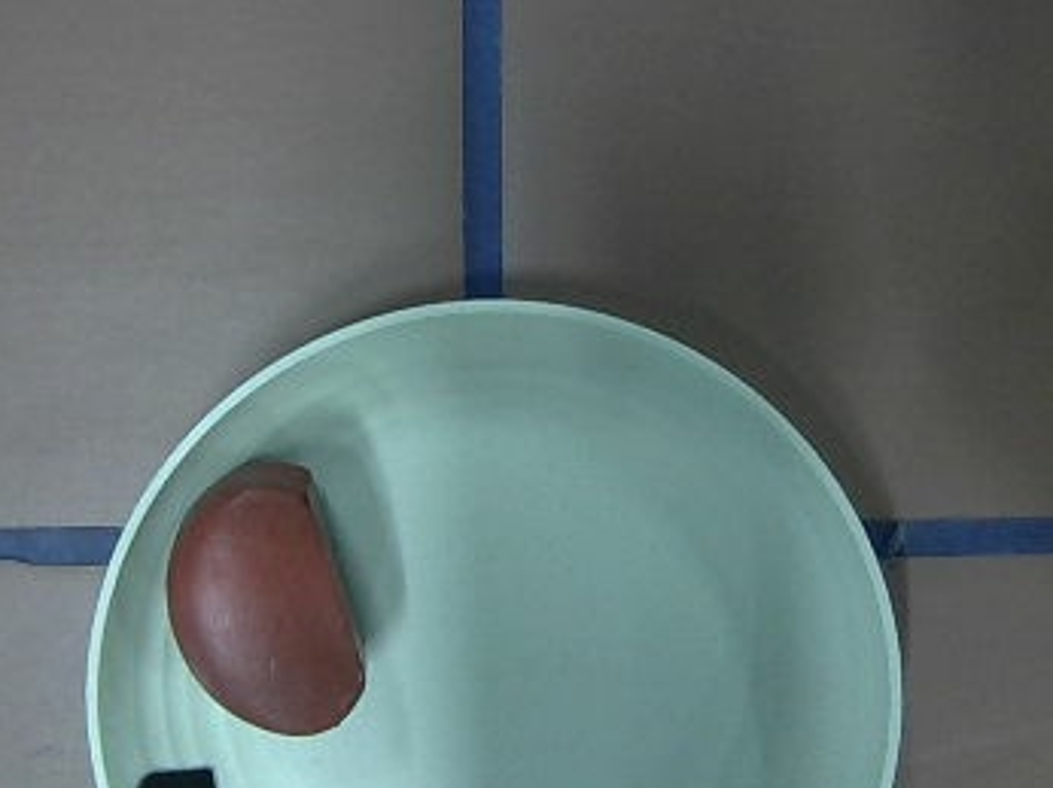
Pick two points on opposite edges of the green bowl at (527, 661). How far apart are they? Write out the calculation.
True size ≈ 19.8 cm
Edges: (89, 661), (899, 661)
Size in pixels = 899 − 89 = 810 px
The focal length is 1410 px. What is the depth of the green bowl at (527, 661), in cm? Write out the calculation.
Depth = focal length × true size / size in pixels = 1410 × 19.8 / 810 = 34.5 cm
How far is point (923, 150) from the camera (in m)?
0.366
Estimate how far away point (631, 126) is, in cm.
36.5
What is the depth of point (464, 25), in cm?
36.3
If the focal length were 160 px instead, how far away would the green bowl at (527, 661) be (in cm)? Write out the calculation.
Depth = focal length × true size / size in pixels = 160 × 19.8 / 810 = 3.9 cm
